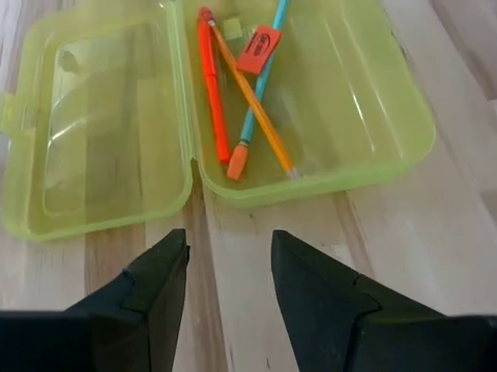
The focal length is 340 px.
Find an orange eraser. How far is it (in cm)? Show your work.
Position in the image: (262, 44)
Endpoints: (248, 43), (270, 56)
Apparent size = √((270 - 248)² + (56 - 43)²) = 26 px
Physical size ≈ 2.1 cm
Distance from the camera = focal length × physical size / apparent size = 340 × 2.1 / 26 = 27.5 cm
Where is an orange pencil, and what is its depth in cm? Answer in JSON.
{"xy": [286, 158], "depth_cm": 23.0}
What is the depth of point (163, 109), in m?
0.276
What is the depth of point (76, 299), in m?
0.220
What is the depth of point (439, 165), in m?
0.230
